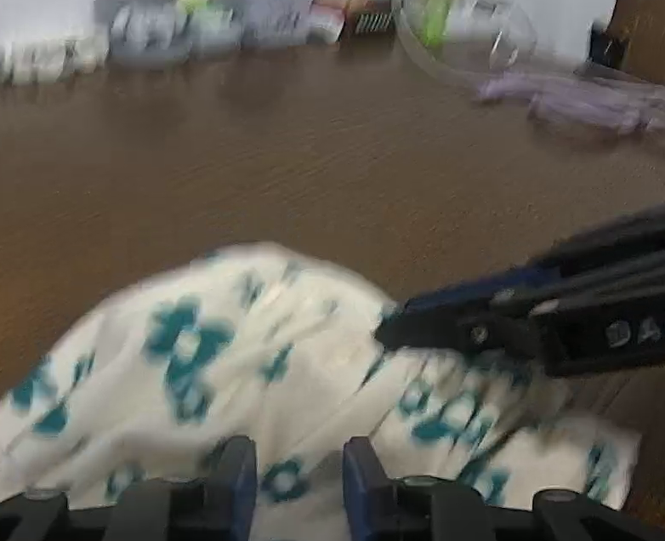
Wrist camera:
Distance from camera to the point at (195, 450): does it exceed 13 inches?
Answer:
nope
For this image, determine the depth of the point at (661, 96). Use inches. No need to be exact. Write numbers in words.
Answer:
twenty-four inches
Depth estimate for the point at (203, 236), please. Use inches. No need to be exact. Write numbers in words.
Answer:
twelve inches
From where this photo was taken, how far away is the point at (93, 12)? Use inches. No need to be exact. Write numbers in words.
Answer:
twenty-three inches
